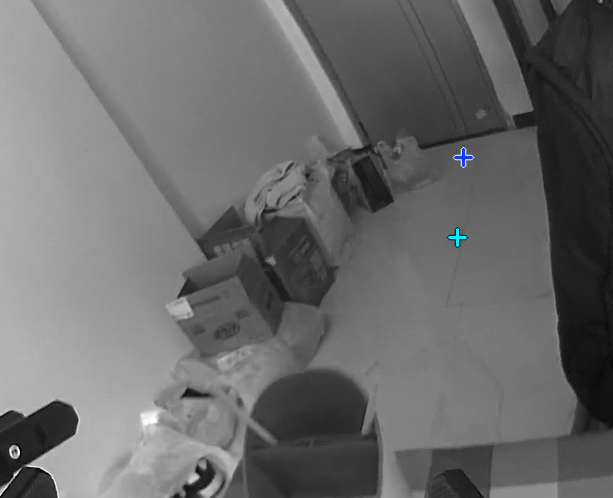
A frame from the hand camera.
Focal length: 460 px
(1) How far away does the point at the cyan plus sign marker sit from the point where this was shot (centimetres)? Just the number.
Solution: 154.9
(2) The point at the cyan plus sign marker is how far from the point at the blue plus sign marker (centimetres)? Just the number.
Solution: 77.7
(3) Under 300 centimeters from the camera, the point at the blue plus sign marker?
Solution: Yes
